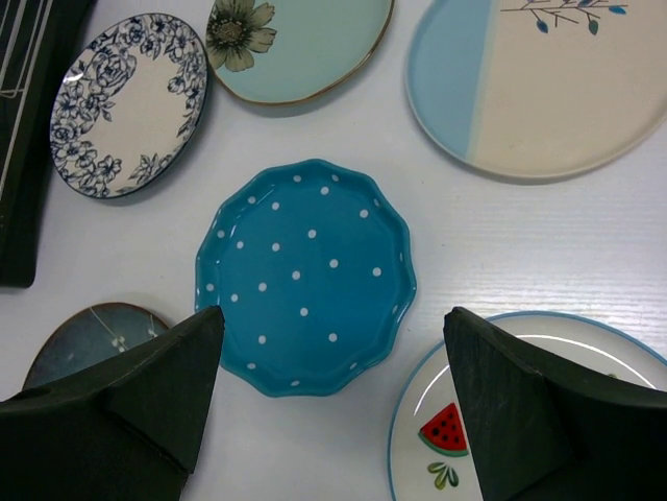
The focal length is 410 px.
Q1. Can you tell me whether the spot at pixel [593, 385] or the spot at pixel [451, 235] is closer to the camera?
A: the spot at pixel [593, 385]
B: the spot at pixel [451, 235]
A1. A

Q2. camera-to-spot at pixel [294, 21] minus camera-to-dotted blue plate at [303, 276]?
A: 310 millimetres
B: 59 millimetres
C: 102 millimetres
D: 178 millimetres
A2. B

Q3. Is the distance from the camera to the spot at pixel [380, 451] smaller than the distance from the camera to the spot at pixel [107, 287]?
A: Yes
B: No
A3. A

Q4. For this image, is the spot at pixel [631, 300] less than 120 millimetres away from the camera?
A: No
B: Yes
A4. A

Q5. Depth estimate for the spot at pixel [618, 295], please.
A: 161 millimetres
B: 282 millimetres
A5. B

